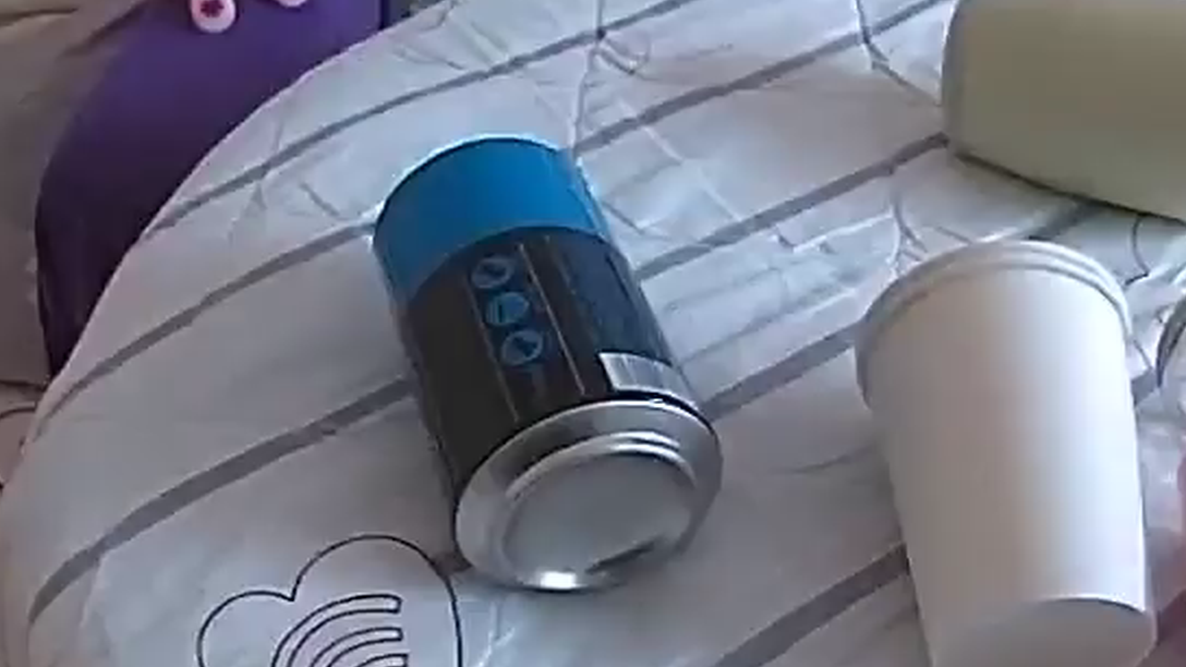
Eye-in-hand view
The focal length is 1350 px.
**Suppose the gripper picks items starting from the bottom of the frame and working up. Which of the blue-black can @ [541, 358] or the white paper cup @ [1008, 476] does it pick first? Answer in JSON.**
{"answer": "the white paper cup"}

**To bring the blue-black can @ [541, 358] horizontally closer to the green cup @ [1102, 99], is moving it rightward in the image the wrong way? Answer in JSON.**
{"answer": "no"}

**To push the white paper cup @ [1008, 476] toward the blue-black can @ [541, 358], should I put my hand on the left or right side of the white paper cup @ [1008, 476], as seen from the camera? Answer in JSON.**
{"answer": "right"}

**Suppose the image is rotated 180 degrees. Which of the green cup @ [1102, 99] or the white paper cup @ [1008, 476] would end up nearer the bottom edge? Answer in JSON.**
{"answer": "the green cup"}

